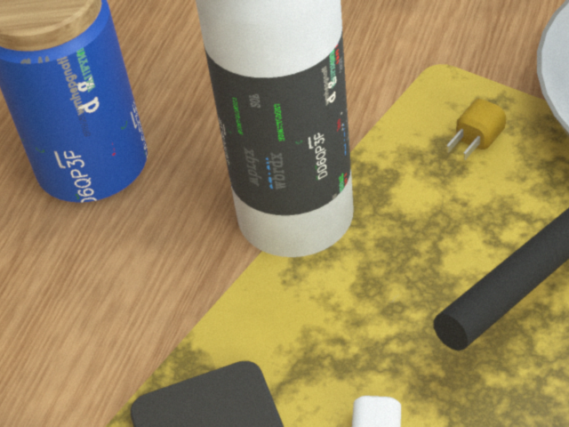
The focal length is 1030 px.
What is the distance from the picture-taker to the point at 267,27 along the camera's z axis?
514mm

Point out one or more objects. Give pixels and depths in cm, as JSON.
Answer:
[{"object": "charger", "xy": [478, 126], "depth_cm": 68.1}]

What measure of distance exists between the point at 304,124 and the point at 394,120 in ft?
0.556

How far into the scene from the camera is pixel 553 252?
56.2 centimetres

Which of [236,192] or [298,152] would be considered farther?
[236,192]

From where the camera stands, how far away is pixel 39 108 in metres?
0.629

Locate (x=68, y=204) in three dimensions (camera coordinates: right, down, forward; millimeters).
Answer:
(-147, -6, 701)

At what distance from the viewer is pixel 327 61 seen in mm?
549

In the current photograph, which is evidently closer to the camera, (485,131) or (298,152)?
(298,152)

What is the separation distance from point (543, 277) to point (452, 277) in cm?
8.1

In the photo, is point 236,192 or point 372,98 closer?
point 236,192

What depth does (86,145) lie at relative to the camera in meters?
0.655

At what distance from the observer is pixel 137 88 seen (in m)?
0.772

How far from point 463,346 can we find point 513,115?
0.244 m

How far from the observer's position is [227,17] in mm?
516

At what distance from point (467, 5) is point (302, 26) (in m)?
0.317

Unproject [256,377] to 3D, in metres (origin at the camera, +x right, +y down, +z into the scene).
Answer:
(-0.016, 0.093, 0.586)

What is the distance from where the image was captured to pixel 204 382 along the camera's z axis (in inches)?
23.11
